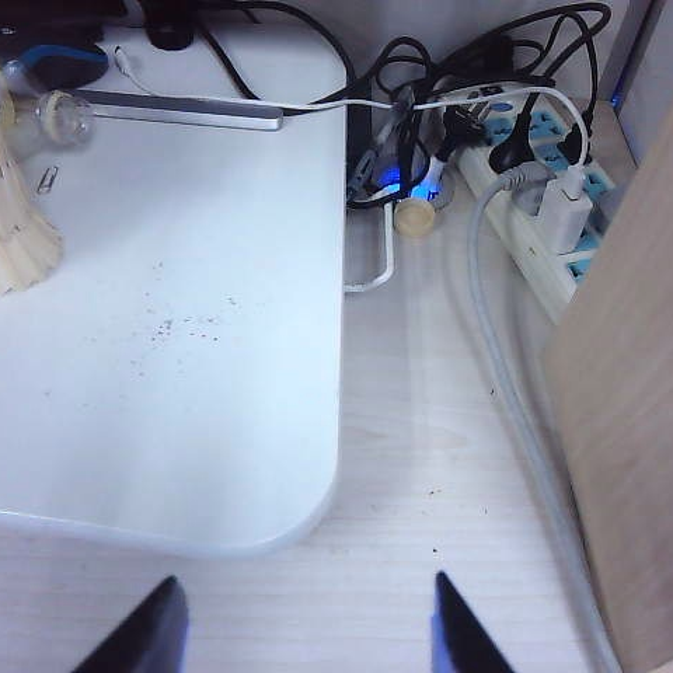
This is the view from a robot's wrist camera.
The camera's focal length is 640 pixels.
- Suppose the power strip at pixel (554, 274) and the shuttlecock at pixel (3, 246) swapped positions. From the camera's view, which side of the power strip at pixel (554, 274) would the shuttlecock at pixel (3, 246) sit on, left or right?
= right
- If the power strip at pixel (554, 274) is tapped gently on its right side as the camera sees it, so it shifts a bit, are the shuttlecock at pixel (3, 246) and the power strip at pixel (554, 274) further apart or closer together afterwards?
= closer together
